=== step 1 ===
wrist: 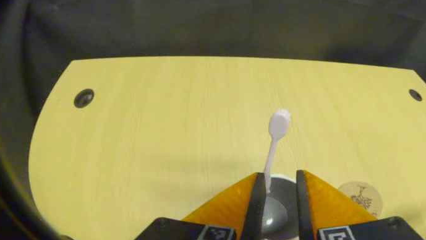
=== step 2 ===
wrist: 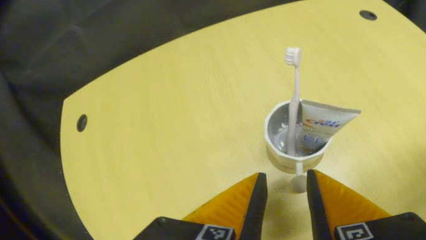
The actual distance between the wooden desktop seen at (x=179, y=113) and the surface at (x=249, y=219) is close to 40 centimetres.
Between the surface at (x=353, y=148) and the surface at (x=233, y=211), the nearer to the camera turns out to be the surface at (x=233, y=211).
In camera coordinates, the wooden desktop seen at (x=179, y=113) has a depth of 47 centimetres.
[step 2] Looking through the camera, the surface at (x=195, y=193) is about 38 centimetres away.
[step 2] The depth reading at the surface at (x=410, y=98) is 27 centimetres.
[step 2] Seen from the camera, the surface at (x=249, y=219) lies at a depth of 9 centimetres.
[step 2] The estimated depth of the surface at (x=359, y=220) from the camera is 6 centimetres.
